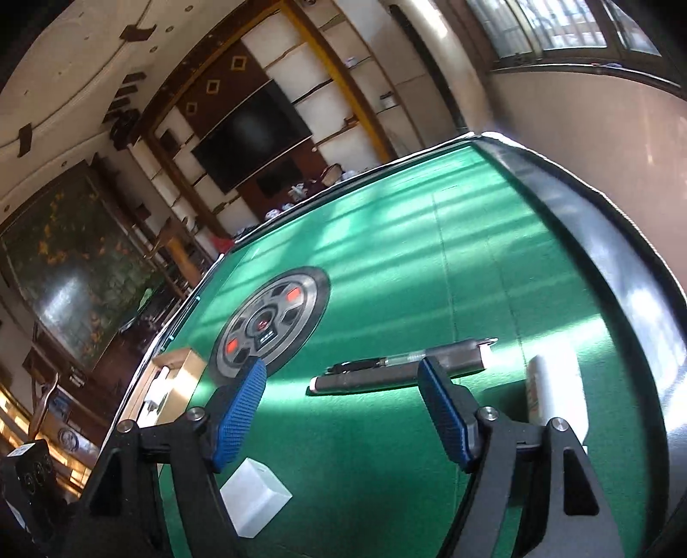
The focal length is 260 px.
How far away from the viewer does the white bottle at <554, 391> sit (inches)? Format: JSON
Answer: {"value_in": 3.7}
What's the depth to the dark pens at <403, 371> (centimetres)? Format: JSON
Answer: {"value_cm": 18.3}
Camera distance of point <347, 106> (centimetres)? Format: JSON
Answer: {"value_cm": 192.9}
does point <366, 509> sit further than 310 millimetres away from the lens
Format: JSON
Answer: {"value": false}
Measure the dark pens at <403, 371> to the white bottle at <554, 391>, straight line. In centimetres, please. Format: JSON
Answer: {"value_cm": 10.9}
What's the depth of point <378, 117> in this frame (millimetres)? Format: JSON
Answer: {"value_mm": 1895}
